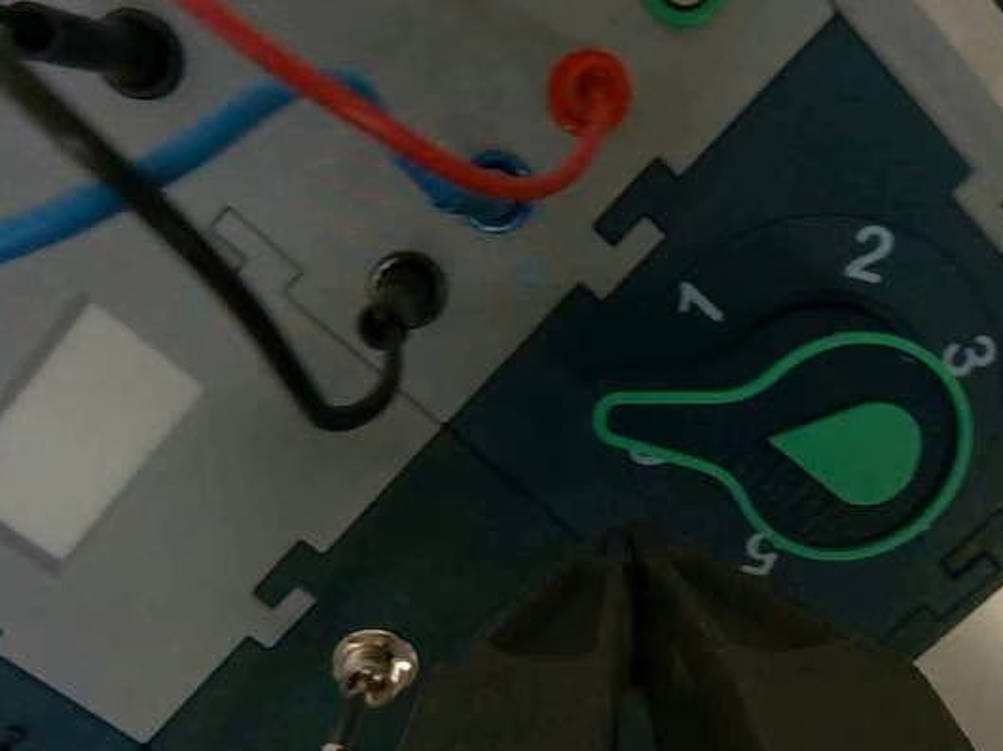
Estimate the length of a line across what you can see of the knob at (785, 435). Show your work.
True span ≈ 3.5 cm
Edges: (740, 511), (847, 332)
Span in pixels = √((847 - 740)² + (511 - 332)²) = 209 px
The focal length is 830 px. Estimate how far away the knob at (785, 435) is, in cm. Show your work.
Distance from the camera = focal length · true span / span in pixels = 830 · 3.5 / 209 = 13.9 cm
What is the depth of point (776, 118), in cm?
14.0
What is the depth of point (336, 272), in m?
0.145
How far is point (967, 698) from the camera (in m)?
0.290
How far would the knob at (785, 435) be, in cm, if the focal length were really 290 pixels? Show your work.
Distance from the camera = focal length · true span / span in pixels = 290 · 3.5 / 209 = 4.9 cm
